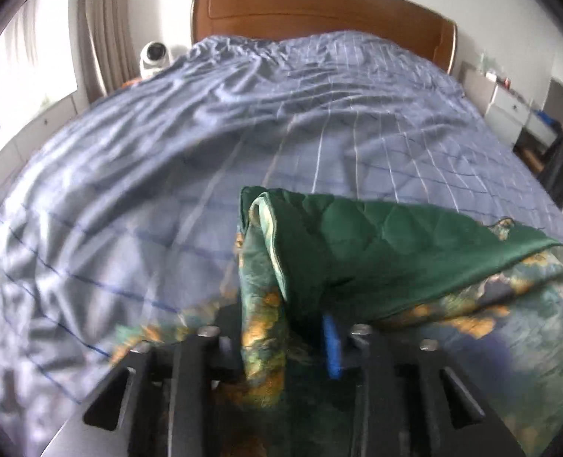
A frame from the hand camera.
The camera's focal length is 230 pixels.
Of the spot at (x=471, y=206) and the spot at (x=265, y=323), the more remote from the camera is the spot at (x=471, y=206).
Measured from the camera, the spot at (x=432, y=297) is 116 mm away.
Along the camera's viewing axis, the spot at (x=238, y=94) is 414 mm out.
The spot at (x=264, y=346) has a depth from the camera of 76 mm.
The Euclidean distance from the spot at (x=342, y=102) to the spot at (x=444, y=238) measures 359 mm.
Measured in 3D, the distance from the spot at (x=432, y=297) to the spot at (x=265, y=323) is 106 mm.
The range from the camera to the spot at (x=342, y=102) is 401 mm.
